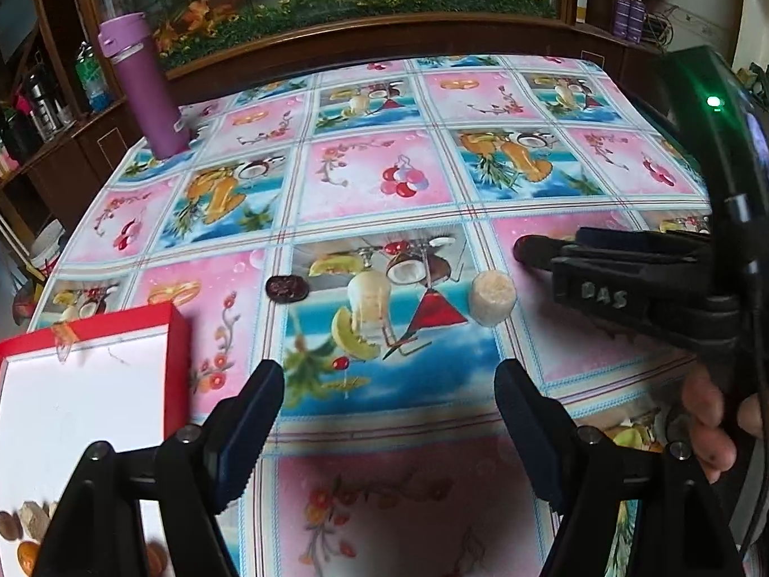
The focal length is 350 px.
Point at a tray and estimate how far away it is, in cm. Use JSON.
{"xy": [178, 350], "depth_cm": 17.9}
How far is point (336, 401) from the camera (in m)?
0.17
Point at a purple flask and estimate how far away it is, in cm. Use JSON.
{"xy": [142, 83], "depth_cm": 30.1}
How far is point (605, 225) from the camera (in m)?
0.23
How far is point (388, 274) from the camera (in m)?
0.22
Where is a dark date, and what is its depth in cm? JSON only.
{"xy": [286, 287], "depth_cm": 20.7}
